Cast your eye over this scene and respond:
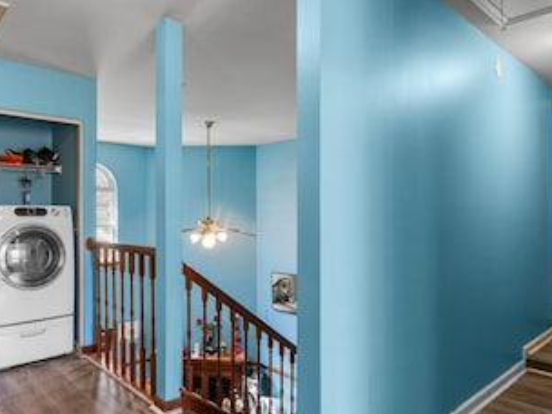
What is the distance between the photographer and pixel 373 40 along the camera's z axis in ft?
6.29

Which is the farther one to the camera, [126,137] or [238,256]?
[238,256]

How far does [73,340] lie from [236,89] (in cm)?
278

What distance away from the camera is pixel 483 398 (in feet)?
9.51

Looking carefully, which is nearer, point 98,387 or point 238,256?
point 98,387

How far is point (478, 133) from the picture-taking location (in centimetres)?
289

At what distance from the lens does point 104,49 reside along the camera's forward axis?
2930mm

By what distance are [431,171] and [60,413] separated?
254 cm

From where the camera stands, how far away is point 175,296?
97.8 inches

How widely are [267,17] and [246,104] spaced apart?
85.6 inches

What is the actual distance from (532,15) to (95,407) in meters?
3.52

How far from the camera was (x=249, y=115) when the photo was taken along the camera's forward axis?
528cm

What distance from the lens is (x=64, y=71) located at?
10.9 feet

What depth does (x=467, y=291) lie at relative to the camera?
2736mm

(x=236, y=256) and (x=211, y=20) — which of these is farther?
(x=236, y=256)

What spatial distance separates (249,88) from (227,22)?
1476mm

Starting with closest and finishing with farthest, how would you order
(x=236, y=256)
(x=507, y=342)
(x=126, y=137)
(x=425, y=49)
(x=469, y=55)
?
(x=425, y=49) < (x=469, y=55) < (x=507, y=342) < (x=126, y=137) < (x=236, y=256)

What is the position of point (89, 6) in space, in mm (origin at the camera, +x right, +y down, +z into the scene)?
(-1097, -1166, 2298)

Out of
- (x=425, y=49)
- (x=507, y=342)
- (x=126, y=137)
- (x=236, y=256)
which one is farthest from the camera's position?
(x=236, y=256)

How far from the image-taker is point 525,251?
364 centimetres

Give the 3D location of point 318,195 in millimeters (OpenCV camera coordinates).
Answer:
(146, -45, 1638)

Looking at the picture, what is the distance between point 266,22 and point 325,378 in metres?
2.11

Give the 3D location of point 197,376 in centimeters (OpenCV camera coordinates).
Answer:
(-106, 218, 522)
